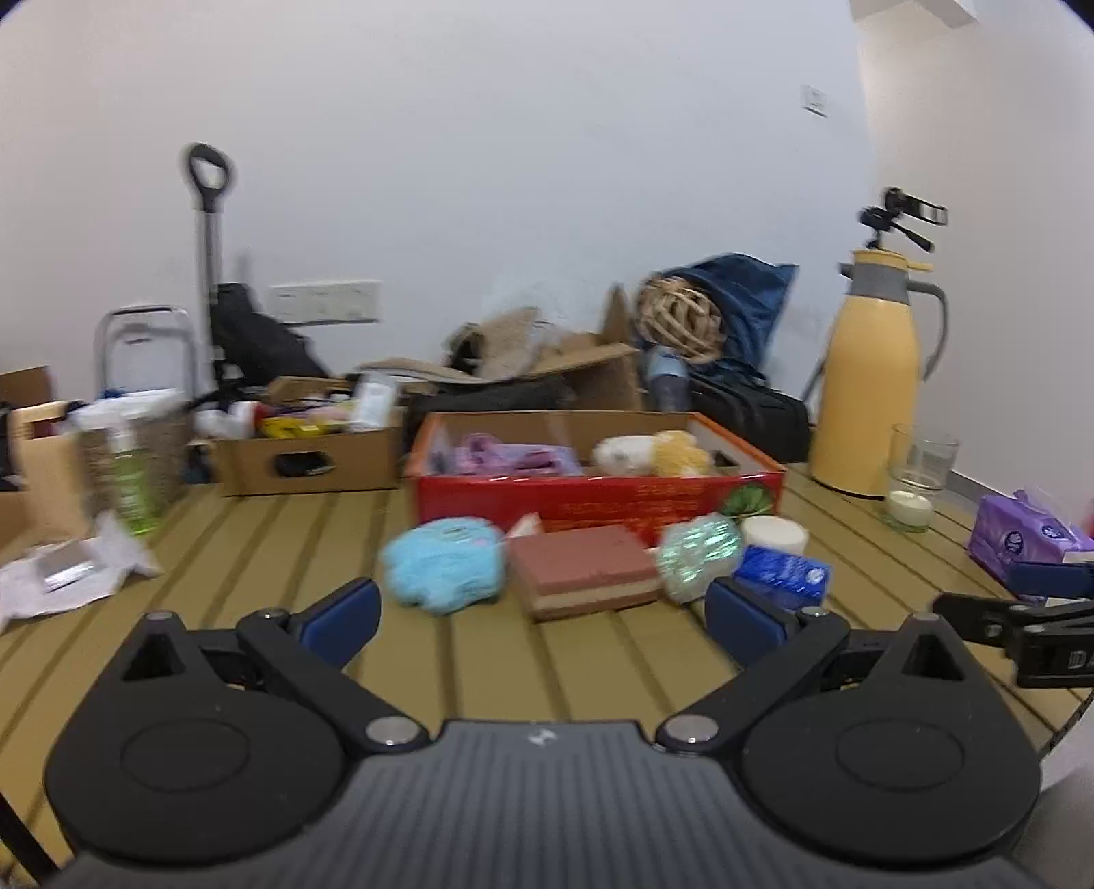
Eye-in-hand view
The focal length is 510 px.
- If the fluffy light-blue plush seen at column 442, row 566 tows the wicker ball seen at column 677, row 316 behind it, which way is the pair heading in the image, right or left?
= left
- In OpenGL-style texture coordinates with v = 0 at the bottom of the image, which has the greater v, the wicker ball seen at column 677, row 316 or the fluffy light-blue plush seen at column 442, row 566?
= the wicker ball
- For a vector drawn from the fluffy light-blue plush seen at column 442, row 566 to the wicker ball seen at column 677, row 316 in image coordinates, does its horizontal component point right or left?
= right
